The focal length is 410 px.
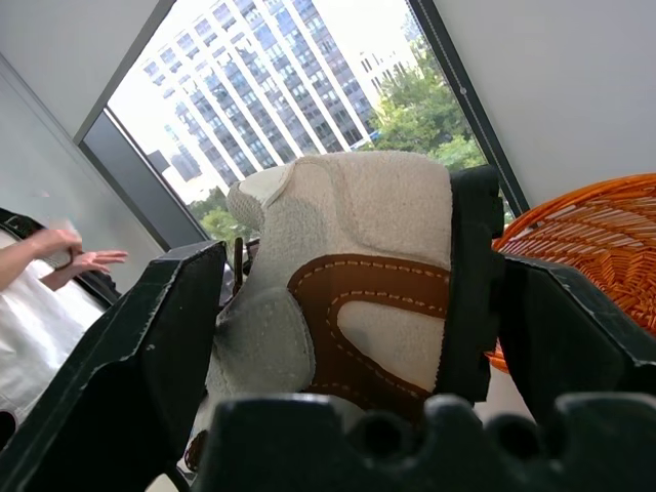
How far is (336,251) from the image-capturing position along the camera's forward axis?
8.4cm

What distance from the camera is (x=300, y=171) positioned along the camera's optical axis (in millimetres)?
94

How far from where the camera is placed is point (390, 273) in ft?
0.267

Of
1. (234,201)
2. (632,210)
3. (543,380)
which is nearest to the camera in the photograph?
(543,380)

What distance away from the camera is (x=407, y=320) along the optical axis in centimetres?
7.9

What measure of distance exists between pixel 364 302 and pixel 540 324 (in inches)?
1.35

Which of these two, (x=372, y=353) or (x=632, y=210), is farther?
(x=632, y=210)

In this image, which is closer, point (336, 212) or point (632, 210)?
point (336, 212)

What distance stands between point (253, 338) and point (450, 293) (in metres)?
0.044

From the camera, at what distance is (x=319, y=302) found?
8.1 centimetres

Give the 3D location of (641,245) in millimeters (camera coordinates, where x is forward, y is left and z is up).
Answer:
(337, -268, 2)

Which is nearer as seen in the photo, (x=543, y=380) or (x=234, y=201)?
(x=543, y=380)

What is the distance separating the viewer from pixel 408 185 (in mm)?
88

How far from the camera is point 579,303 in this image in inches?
2.66

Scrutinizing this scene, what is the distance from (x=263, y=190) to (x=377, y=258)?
0.111 ft

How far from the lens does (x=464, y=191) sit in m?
0.087

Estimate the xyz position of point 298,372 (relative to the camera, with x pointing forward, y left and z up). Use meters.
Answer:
(0.086, 0.005, -0.026)

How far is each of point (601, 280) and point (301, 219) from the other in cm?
35.0

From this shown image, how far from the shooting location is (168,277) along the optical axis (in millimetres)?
74

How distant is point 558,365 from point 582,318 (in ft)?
0.038

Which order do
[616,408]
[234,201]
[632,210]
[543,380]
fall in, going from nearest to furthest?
[616,408], [543,380], [234,201], [632,210]

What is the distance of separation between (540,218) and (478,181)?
1.146 ft

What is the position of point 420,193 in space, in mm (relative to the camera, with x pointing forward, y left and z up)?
(87, -21, 12)
